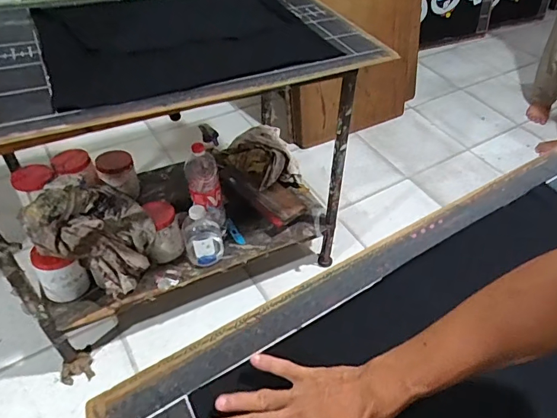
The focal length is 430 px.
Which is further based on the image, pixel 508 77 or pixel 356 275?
pixel 508 77

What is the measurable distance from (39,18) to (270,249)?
2.629ft

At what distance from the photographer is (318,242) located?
58.74 inches

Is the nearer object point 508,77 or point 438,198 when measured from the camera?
point 438,198

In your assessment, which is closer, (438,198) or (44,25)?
(44,25)

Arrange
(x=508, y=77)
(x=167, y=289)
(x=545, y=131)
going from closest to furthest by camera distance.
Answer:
(x=167, y=289)
(x=545, y=131)
(x=508, y=77)

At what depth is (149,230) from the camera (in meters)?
1.176

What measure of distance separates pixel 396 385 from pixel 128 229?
906 mm

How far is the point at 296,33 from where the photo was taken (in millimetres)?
1044

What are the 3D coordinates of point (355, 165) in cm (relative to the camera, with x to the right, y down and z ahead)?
(34.2, -19.2, 184.2)

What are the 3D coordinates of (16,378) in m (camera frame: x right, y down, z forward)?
(-0.677, 0.443, 1.256)

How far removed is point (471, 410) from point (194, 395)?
0.354m

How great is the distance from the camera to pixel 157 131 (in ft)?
6.614

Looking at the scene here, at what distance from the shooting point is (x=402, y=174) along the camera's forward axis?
6.081 ft

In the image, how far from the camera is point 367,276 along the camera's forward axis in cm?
54.7

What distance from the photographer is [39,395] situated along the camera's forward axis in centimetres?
122.7

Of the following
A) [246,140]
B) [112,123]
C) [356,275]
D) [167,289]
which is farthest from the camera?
[246,140]

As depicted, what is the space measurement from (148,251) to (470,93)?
193.8cm

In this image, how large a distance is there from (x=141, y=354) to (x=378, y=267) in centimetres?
95.7

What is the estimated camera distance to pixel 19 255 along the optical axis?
53.62 inches

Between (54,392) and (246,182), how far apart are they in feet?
2.496

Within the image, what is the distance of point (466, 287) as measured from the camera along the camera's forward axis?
56.4 cm

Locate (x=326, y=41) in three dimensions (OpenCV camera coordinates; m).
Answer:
(0.119, -0.406, 1.017)
